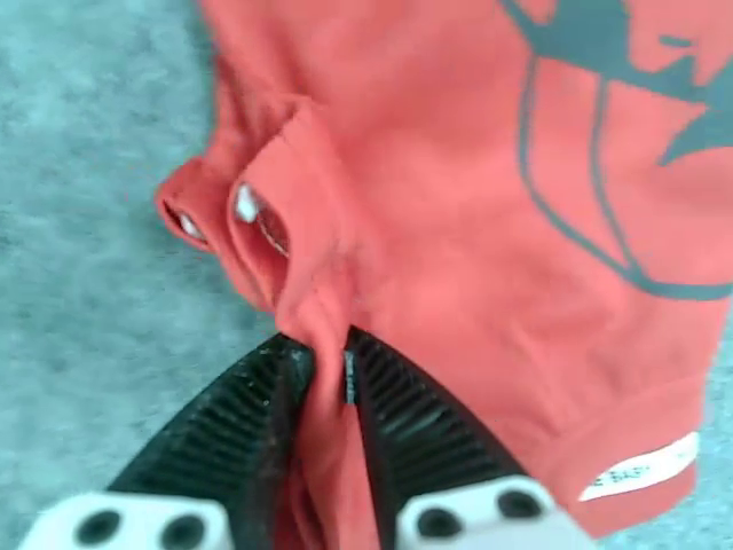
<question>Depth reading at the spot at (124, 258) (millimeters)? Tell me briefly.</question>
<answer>It's roughly 143 millimeters from the lens.</answer>
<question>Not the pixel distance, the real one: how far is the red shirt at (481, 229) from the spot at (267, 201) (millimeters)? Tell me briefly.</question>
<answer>About 58 millimeters apart.</answer>
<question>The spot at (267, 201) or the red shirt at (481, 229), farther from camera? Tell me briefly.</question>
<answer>the red shirt at (481, 229)</answer>
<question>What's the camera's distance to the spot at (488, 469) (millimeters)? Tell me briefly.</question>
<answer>The depth is 85 millimeters.</answer>
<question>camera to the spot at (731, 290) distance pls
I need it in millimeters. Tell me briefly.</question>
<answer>Roughly 149 millimeters from the viewpoint.</answer>
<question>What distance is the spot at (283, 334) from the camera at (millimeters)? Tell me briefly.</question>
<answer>Close to 127 millimeters.</answer>
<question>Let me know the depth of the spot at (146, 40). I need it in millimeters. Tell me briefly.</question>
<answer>Somewhere near 122 millimeters.</answer>
